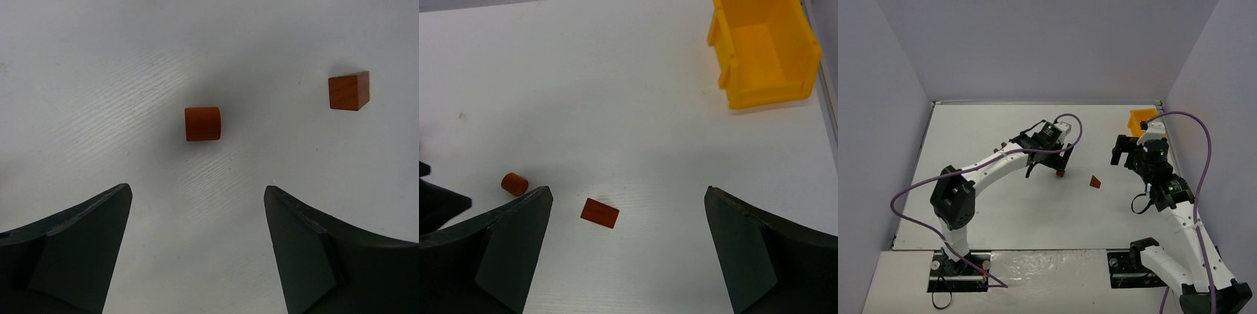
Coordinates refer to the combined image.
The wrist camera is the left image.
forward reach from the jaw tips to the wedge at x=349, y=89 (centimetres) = 10.5
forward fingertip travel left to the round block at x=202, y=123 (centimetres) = 8.0
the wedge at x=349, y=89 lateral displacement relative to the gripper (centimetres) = right 12.8
